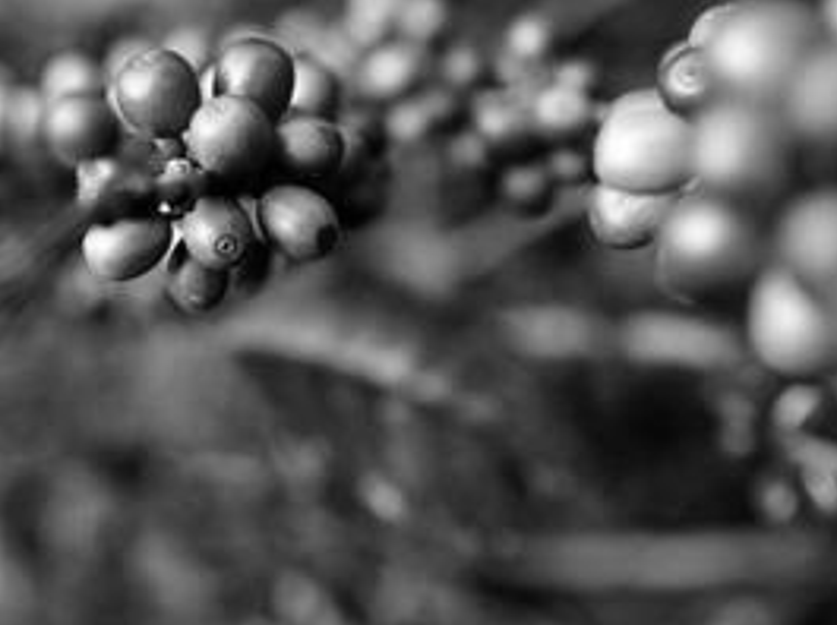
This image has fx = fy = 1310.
| the round berry at (x=756, y=48) grasp width (cm) | 1.2 |
